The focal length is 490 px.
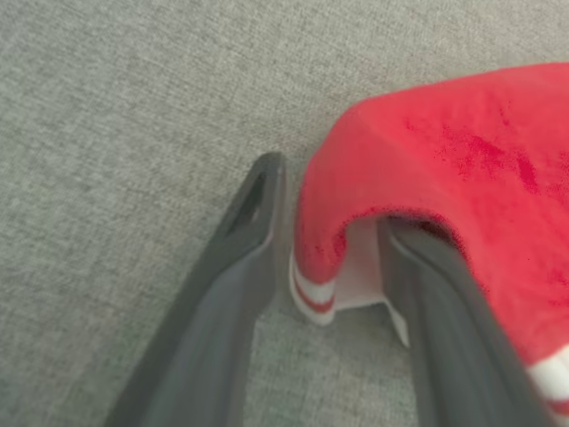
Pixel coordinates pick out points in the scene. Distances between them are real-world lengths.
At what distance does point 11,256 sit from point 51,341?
1.9cm

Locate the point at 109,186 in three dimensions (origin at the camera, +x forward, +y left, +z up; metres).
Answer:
(0.110, 0.039, 0.006)

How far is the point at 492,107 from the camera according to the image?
11.8 cm

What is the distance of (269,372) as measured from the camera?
0.372 ft

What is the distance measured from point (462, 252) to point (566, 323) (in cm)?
4.6

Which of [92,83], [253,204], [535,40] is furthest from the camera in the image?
[535,40]

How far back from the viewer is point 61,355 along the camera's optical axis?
0.100 m

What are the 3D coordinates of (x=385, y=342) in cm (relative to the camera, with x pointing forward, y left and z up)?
(12.5, -2.5, -3.2)

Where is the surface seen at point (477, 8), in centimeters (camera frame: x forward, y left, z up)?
(17.9, -7.7, 8.1)

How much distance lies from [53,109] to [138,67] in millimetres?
23

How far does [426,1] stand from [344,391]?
13.5 centimetres

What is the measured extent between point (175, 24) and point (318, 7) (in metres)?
0.047

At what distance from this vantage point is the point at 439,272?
0.253 feet

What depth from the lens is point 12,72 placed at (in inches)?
4.27

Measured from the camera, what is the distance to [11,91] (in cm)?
10.7

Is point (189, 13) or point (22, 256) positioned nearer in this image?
point (22, 256)

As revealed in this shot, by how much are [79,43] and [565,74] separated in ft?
0.464

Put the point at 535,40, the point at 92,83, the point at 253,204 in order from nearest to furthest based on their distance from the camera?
1. the point at 253,204
2. the point at 92,83
3. the point at 535,40

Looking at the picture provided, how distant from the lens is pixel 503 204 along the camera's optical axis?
114 mm

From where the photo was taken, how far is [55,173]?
0.107m

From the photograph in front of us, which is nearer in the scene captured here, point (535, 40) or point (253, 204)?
point (253, 204)

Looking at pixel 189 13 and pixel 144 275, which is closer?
pixel 144 275

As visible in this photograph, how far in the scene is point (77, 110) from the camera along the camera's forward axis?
0.111 metres
